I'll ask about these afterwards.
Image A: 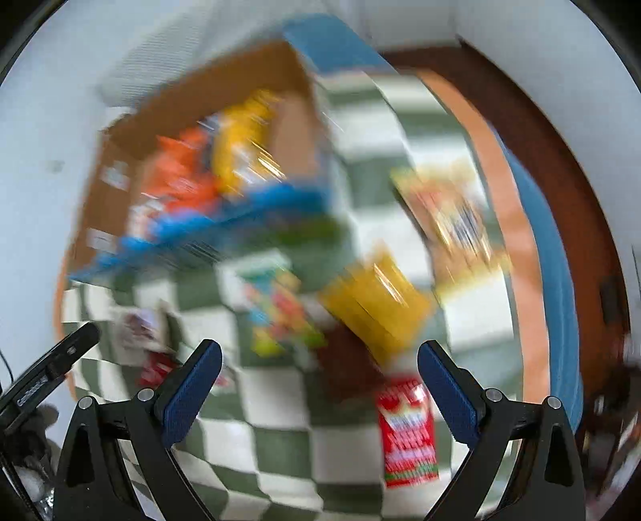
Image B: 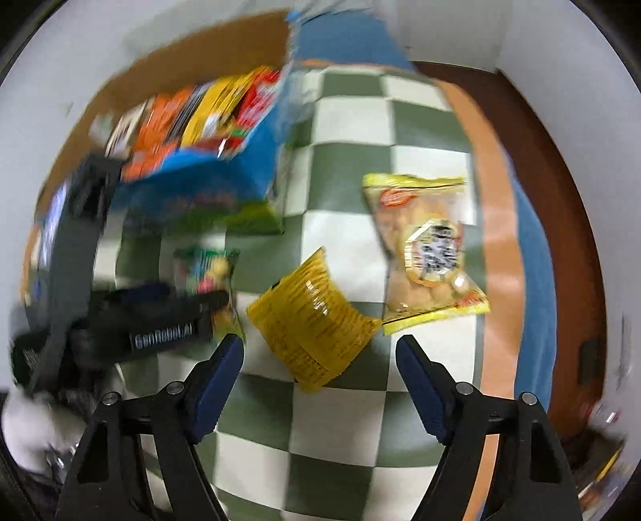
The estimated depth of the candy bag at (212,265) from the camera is 20.5 cm.
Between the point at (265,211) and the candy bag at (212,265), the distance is 8.3 cm.
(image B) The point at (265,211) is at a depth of 15.8 cm.
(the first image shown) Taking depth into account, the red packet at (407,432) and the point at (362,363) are 9.0 cm apart.
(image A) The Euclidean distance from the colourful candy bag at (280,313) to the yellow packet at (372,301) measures 9.4 cm.
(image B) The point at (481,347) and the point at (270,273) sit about 19.7 cm from each other.
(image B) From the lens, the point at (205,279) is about 20.4 cm away.
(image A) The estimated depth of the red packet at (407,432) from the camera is 19.8 cm.
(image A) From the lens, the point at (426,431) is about 19.3 cm away.
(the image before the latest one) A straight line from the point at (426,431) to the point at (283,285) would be 21.3 cm long.
